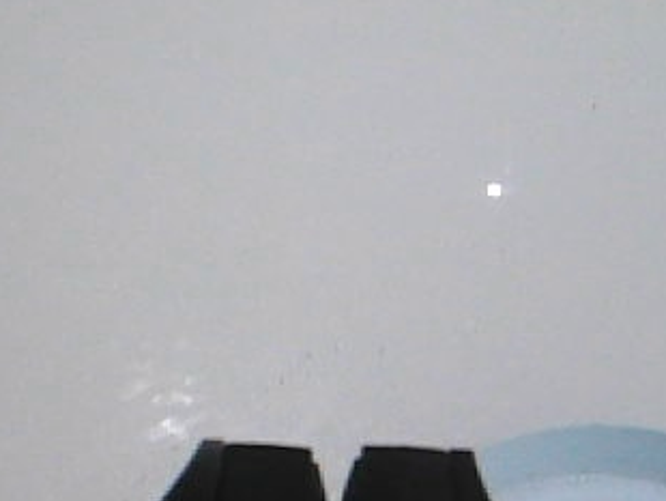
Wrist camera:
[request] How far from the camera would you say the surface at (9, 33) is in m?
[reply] 0.65 metres
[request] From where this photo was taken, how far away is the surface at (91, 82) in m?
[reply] 0.61 metres
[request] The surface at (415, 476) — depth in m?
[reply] 0.11 metres
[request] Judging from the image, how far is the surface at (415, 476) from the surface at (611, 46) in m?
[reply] 0.59 metres
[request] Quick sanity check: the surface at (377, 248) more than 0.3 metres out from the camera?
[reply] yep
